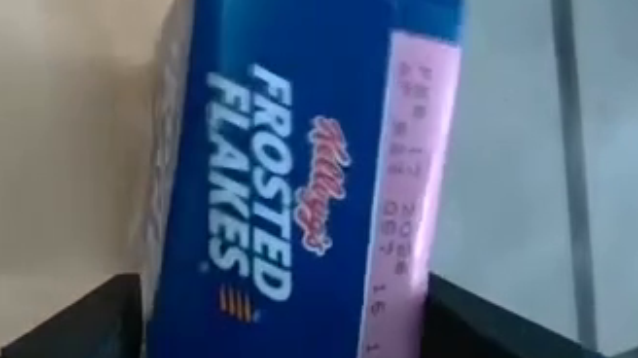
depth to the spot at pixel x=368, y=141: 92 mm
far object the spot at pixel x=461, y=119 vs the spot at pixel x=0, y=35: The spot at pixel x=461, y=119
the spot at pixel x=72, y=143 distance to camera: 187 mm
the spot at pixel x=302, y=240 depth estimate: 90 mm
the spot at pixel x=35, y=51 range from camera: 181 mm
the spot at pixel x=316, y=218 depth estimate: 90 mm
Euclidean distance the spot at pixel x=368, y=141 to the spot at pixel x=72, y=143: 127 mm
